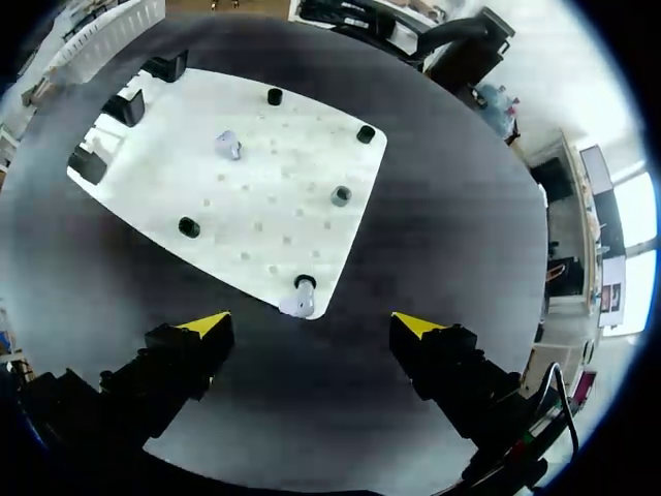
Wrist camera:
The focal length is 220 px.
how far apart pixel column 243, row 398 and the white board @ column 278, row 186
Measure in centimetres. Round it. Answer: Approximately 15 cm.
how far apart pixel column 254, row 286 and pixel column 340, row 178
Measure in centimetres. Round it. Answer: Approximately 9 cm.
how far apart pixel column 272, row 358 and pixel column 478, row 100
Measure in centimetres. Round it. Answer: Approximately 203 cm.
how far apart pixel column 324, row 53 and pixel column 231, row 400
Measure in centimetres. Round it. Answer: Approximately 35 cm.
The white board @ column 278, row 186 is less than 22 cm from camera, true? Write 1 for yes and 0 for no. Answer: 1
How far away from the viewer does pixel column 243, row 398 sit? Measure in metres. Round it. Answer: Approximately 0.12 m.
